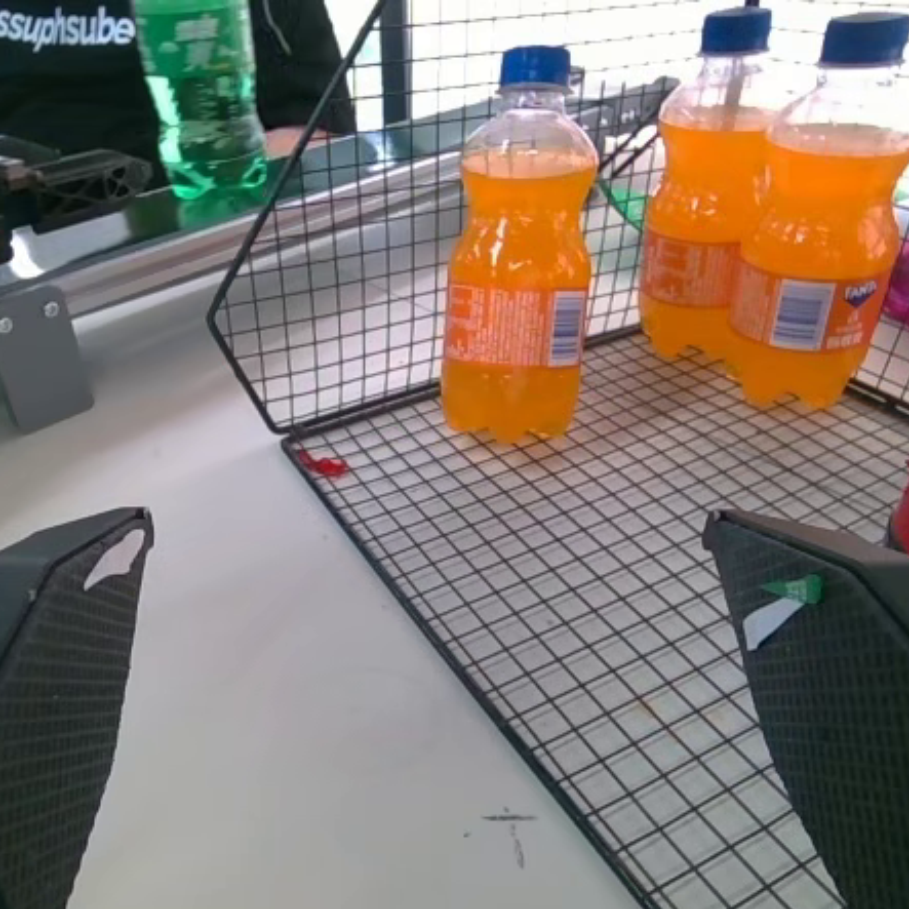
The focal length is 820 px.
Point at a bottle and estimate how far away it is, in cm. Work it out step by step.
Location: (518, 275)
Opposite edges: (507, 440), (537, 47)
Span in the image = √((537 − 507)² + (440 − 47)²) = 394 px
Real span ≈ 15.6 cm
Distance = focal length × real span / span in the image = 820 × 15.6 / 394 = 32.5 cm
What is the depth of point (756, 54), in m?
0.351
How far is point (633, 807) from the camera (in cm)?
22.7
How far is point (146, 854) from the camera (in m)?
0.224
